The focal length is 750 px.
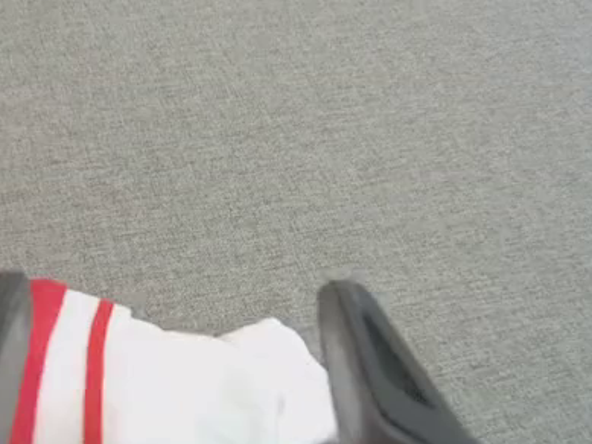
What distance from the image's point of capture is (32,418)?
0.444ft

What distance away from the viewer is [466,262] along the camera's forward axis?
238 mm

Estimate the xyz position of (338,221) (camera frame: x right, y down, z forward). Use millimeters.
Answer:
(13, 0, 238)

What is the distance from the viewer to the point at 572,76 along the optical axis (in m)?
0.308

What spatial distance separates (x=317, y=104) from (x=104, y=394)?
0.156m

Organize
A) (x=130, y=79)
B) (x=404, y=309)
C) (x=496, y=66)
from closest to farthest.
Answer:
(x=404, y=309), (x=130, y=79), (x=496, y=66)

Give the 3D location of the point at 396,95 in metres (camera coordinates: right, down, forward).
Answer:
(0.035, -0.046, 0.283)

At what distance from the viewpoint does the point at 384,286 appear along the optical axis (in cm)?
22.6

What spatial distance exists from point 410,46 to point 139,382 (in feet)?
0.651

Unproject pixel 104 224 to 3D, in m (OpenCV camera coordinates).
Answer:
(-0.057, 0.001, 0.222)

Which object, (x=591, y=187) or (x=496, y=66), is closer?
(x=591, y=187)

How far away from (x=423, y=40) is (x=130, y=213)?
145 millimetres

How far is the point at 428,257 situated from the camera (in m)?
0.236

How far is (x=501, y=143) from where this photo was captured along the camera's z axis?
0.903 ft

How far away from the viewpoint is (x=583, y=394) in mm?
217

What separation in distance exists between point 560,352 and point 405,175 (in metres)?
0.071

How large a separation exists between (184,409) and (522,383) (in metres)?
0.105

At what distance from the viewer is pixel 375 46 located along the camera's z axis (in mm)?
300

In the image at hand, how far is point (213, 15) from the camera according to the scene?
0.301 m

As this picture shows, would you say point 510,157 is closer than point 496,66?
Yes

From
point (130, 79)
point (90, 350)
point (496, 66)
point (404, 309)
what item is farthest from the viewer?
point (496, 66)

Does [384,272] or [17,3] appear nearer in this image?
[384,272]
